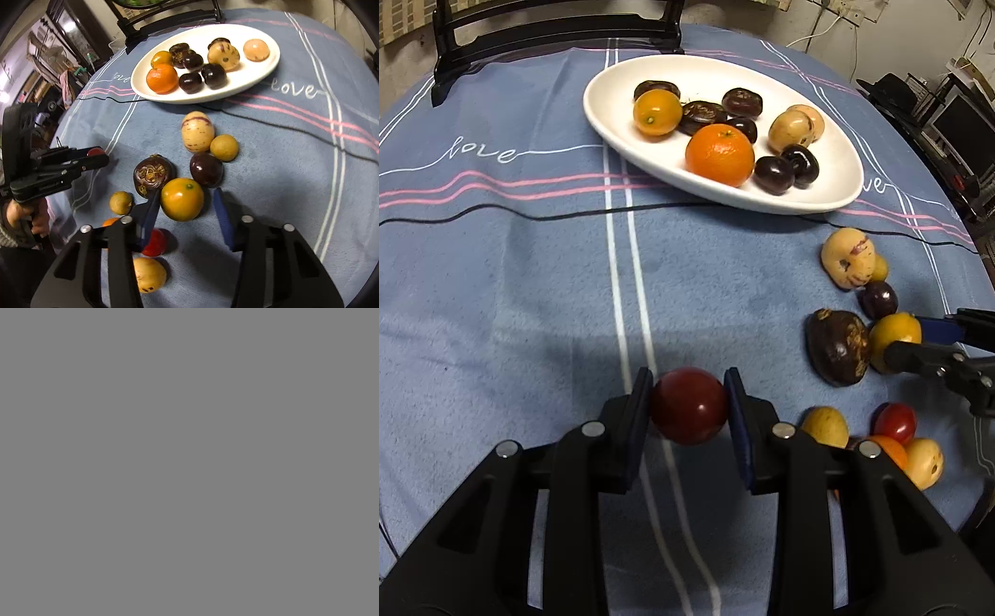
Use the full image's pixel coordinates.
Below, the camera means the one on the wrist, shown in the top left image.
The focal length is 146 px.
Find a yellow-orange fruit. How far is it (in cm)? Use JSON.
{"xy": [182, 199], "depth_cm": 10.5}
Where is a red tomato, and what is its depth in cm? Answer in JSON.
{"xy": [155, 243], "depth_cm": 11.0}
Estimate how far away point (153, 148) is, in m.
0.181
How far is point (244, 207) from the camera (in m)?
0.117
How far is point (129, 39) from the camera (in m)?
0.392
